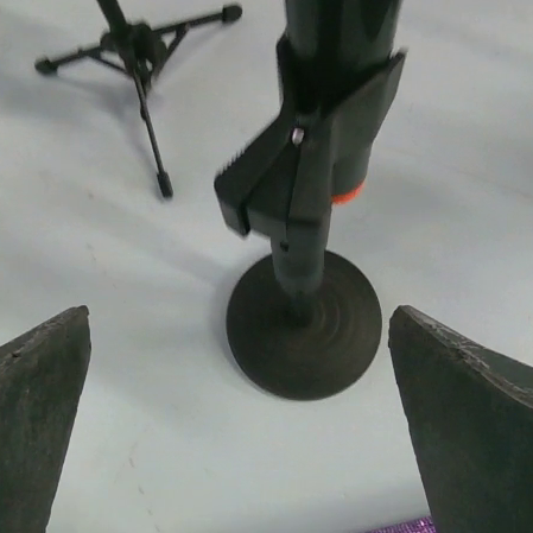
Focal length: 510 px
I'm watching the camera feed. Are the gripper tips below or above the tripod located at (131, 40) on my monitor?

below

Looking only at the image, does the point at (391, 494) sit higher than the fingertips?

no

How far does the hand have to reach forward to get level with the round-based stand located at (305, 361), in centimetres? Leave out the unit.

8.5

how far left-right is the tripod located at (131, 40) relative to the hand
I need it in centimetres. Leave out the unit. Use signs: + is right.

-8.6

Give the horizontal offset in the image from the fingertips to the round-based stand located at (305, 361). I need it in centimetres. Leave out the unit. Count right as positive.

4.3

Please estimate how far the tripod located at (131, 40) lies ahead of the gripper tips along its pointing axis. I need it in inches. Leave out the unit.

11.7

